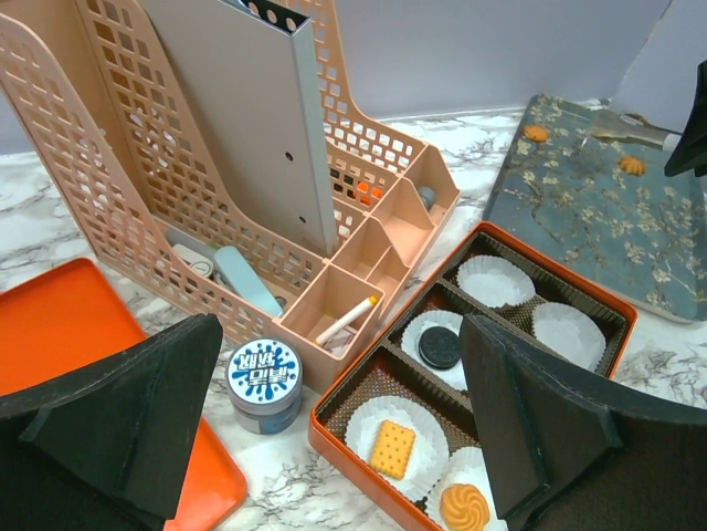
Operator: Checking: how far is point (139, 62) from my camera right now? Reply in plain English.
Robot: That's 356 mm.
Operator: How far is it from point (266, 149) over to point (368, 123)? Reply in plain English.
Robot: Around 261 mm.
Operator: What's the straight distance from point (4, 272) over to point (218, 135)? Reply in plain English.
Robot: It comes to 297 mm.
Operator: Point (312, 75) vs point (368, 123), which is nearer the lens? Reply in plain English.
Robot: Point (312, 75), by the look of it.
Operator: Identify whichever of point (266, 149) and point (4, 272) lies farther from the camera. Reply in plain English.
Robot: I'd go with point (4, 272).
